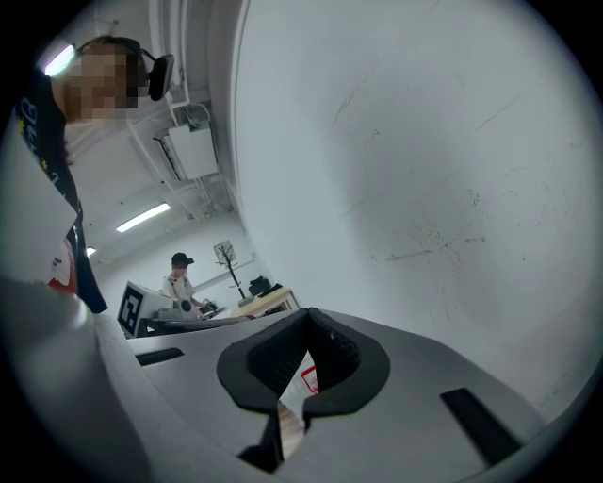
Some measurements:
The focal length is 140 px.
farther from camera (point (357,269) vs point (400,221)): Point (357,269)
estimated depth of point (382,242): 26.4 centimetres
distance from camera to point (377,227): 26.1 centimetres
distant one of point (335,305), point (358,238): Point (335,305)
point (371,217) z-depth: 26.4 centimetres
point (377,227) to point (400,221) dist: 5.3 centimetres
